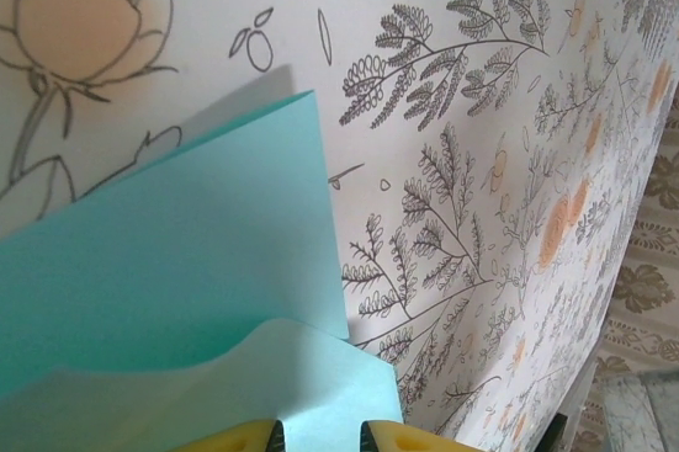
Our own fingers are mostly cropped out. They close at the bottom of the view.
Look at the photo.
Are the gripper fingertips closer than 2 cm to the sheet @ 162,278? no
